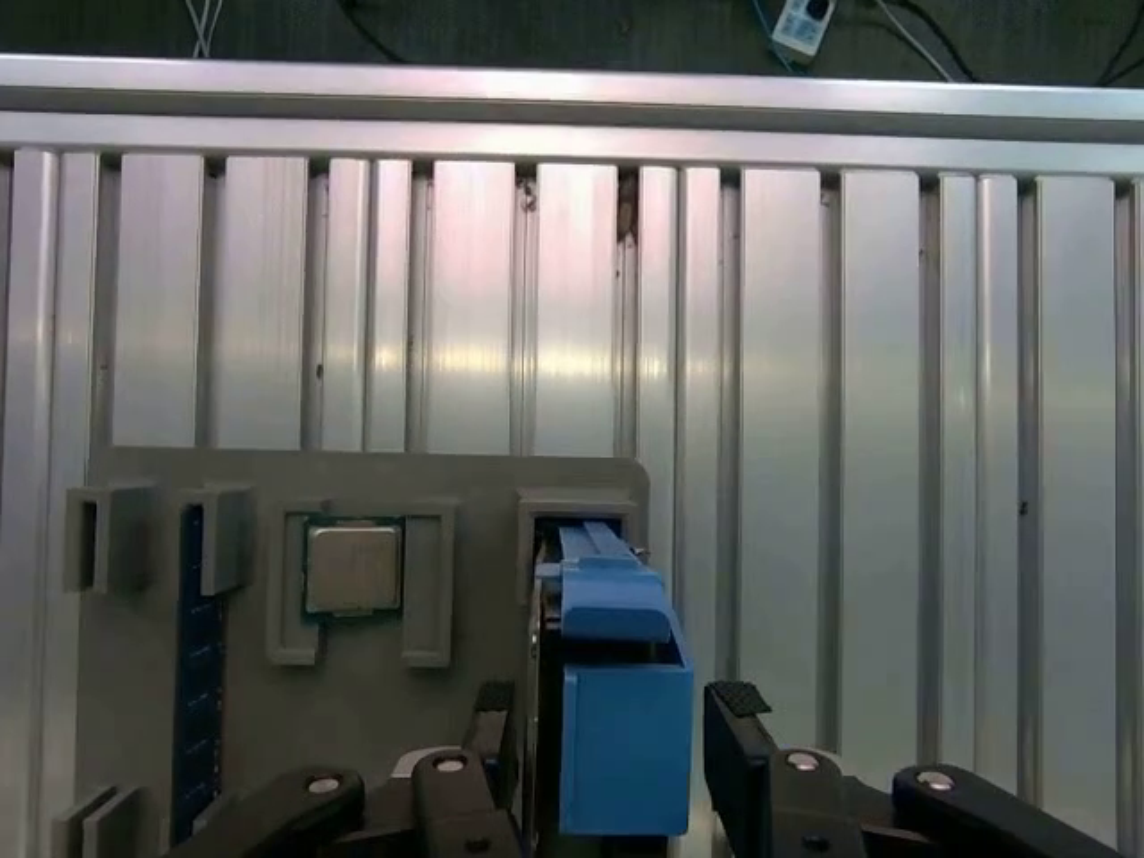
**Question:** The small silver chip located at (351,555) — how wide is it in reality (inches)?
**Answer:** I'd say 1.2 in.

